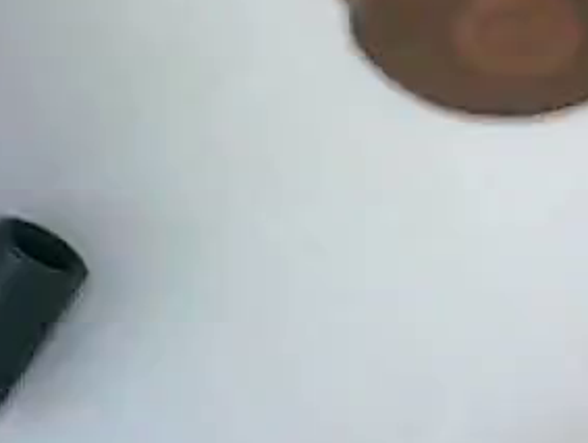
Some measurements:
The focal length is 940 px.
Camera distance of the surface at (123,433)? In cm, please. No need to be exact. 31 centimetres
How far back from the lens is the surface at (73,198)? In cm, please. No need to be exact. 32 centimetres
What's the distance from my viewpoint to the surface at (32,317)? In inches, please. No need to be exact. 12 inches
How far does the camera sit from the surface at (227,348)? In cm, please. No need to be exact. 31 centimetres
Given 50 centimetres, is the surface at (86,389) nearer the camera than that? yes
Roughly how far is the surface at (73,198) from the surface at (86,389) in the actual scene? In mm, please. 62 millimetres
